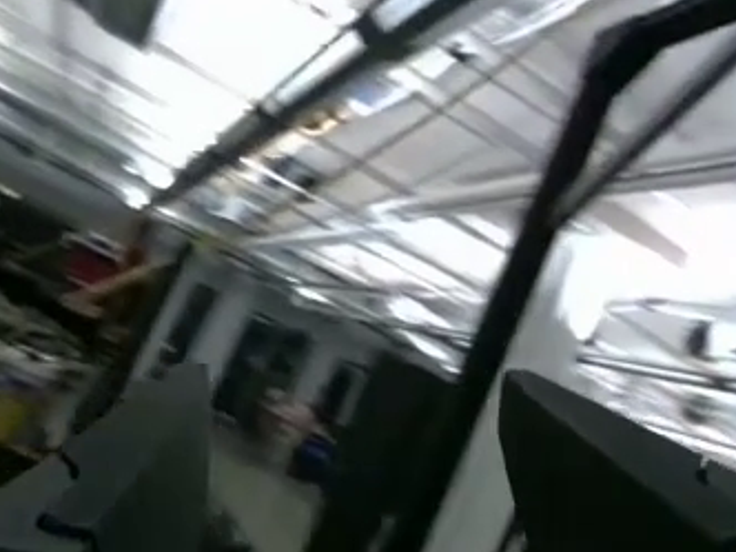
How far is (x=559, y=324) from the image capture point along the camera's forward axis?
405.2 centimetres

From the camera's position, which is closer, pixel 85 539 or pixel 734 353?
pixel 85 539

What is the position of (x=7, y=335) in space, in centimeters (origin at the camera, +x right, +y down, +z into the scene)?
(-64.4, 10.7, 122.5)

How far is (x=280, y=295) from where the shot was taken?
15.652ft

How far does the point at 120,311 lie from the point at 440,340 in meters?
3.934

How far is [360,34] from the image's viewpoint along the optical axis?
203.6 centimetres

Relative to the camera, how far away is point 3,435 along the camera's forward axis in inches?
48.00

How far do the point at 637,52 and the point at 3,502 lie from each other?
812mm

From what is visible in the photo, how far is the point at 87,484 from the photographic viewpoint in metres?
0.065

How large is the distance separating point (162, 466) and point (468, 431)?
694 mm

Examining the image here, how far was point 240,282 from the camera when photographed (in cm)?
474.5

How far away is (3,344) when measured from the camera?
4.010ft

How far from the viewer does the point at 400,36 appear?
74.35 inches

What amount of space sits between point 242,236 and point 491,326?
4239mm

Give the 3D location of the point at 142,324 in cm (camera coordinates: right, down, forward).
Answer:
(-32.1, 7.0, 99.6)

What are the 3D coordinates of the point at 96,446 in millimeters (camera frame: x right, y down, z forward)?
(-29, 18, 74)

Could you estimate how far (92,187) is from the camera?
15.903ft

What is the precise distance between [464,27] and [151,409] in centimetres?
183.9
